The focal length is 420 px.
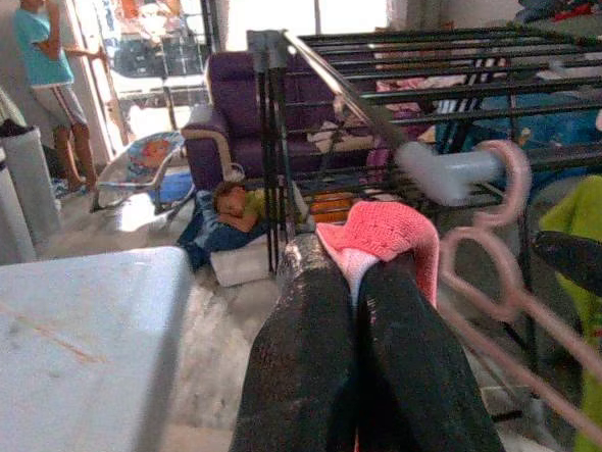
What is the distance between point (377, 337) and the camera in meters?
0.063

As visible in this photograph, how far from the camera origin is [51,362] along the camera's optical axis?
0.313m

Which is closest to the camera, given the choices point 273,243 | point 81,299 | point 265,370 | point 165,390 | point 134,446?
point 265,370

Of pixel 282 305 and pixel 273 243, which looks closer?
pixel 282 305

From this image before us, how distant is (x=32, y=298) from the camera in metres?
0.392

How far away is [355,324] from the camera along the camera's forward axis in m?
0.070

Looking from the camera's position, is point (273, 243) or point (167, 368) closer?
point (167, 368)

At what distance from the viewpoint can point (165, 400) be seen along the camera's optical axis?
0.992 feet

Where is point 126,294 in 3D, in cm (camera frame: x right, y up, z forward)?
(-16.2, -6.3, 38.9)

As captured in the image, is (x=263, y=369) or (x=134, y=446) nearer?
(x=263, y=369)

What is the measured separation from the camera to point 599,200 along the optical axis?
1.854ft

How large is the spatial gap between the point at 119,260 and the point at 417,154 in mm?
320

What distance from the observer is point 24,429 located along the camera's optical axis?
26.0 centimetres

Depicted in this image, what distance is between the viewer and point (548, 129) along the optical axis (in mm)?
1135

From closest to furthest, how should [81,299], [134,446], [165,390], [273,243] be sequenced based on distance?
[134,446] → [165,390] → [81,299] → [273,243]

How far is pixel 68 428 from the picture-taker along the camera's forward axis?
25.9 cm

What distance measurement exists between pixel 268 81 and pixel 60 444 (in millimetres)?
816

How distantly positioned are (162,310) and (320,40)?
76.9 cm

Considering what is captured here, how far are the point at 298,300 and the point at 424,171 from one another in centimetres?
28.1

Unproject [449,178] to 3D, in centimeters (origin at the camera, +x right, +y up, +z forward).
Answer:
(11.3, 3.7, 31.4)

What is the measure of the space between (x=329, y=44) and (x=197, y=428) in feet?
3.235

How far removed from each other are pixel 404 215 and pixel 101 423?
0.262 m

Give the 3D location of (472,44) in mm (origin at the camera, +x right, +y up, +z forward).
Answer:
(347, 367, 830)
